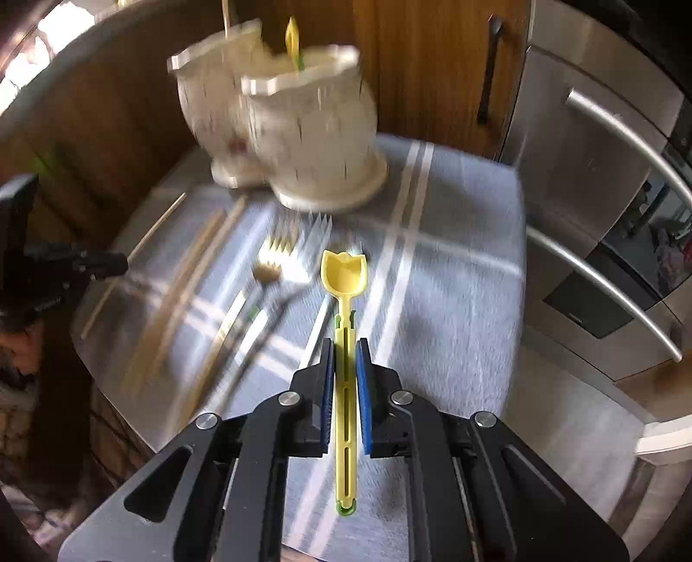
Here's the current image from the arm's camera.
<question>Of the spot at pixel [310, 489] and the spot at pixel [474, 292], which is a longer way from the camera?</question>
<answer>spot at pixel [474, 292]</answer>
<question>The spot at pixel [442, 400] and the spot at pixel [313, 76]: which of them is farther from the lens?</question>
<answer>spot at pixel [442, 400]</answer>
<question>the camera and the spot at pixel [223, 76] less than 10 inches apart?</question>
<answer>Yep.</answer>
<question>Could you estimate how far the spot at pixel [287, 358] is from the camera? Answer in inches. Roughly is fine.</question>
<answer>6</answer>
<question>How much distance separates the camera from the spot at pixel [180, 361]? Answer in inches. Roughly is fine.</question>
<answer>7</answer>
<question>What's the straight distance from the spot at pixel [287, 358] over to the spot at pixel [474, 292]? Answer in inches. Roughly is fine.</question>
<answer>5</answer>
